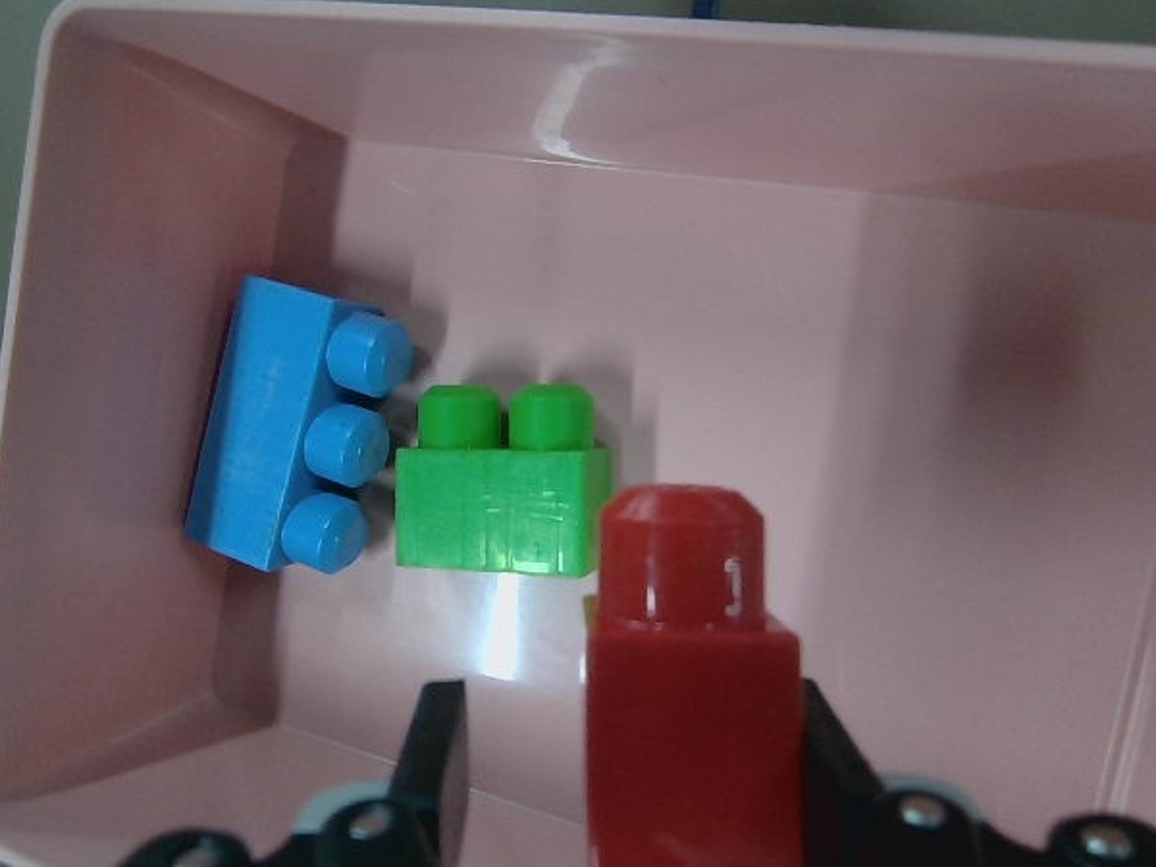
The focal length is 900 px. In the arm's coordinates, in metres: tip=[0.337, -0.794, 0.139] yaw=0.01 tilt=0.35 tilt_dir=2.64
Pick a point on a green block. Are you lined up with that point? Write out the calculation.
Green block: pixel (480, 509)
Spot straight below the gripper: (617, 727)
Gap right in the picture: about -0.067 m
Gap up in the picture: about 0.034 m
Picture right, in the arm's axes = (cos(yaw), sin(yaw)) = (cos(0.01), sin(0.01)) = (1.000, 0.010)
Picture up, in the arm's axes = (-sin(yaw), cos(yaw)) = (-0.010, 1.000)
Move = gap right * picture right + gap up * picture up = -0.067 * (1.000, 0.010) + 0.034 * (-0.010, 1.000) = (-0.067, 0.033) m
Target = tip + move = (0.337, -0.794) + (-0.067, 0.033) = (0.270, -0.761) m
Length of the move = sqrt((-0.067)^2 + 0.033^2) = 0.075 m
Lined up (within 0.02 m)? 0.075 >= 0.02, so no
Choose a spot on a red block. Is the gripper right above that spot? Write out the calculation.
Red block: pixel (694, 702)
Spot straight below the gripper: (617, 727)
Gap right in the picture: about 0.017 m
Gap up in the picture: about 0.010 m
Picture right, in the arm's axes = (cos(yaw), sin(yaw)) = (cos(0.01), sin(0.01)) = (1.000, 0.010)
Picture up, in the arm's axes = (-sin(yaw), cos(yaw)) = (-0.010, 1.000)
Move = gap right * picture right + gap up * picture up = 0.017 * (1.000, 0.010) + 0.010 * (-0.010, 1.000) = (0.017, 0.010) m
Target = tip + move = (0.337, -0.794) + (0.017, 0.010) = (0.354, -0.784) m
Length of the move = sqrt(0.017^2 + 0.010^2) = 0.01972 m
Lined up (within 0.02 m)? 0.01972 < 0.02, so yes
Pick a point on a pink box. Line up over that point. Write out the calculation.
Pink box: pixel (844, 268)
Spot straight below the gripper: (617, 727)
Gap right in the picture: about 0.043 m
Gap up in the picture: about 0.105 m
Picture right, in the arm's axes = (cos(yaw), sin(yaw)) = (cos(0.01), sin(0.01)) = (1.000, 0.010)
Picture up, in the arm's axes = (-sin(yaw), cos(yaw)) = (-0.010, 1.000)
Move = gap right * picture right + gap up * picture up = 0.043 * (1.000, 0.010) + 0.105 * (-0.010, 1.000) = (0.042, 0.105) m
Target = tip + move = (0.337, -0.794) + (0.042, 0.105) = (0.379, -0.689) m
Length of the move = sqrt(0.042^2 + 0.105^2) = 0.113 m
Lined up before moving (within 0.02 m)? 0.113 >= 0.02, so no
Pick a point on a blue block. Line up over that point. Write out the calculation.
Blue block: pixel (297, 438)
Spot straight below the gripper: (617, 727)
Gap right in the picture: about -0.133 m
Gap up in the picture: about 0.057 m
Picture right, in the arm's axes = (cos(yaw), sin(yaw)) = (cos(0.01), sin(0.01)) = (1.000, 0.010)
Picture up, in the arm's axes = (-sin(yaw), cos(yaw)) = (-0.010, 1.000)
Move = gap right * picture right + gap up * picture up = -0.133 * (1.000, 0.010) + 0.057 * (-0.010, 1.000) = (-0.134, 0.056) m
Target = tip + move = (0.337, -0.794) + (-0.134, 0.056) = (0.203, -0.738) m
Length of the move = sqrt((-0.134)^2 + 0.056^2) = 0.145 m
Lined up before moving (within 0.02 m)? 0.145 >= 0.02, so no
